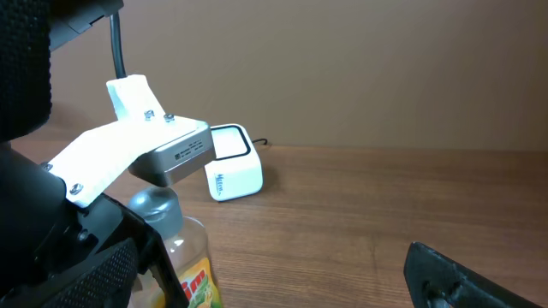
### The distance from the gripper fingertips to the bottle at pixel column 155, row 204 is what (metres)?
about 0.102 metres

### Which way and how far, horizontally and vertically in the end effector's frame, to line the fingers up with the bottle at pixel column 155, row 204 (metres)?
left by 0.071 metres, then down by 0.027 metres

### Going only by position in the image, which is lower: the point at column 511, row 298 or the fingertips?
the point at column 511, row 298

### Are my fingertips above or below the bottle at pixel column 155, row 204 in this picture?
below

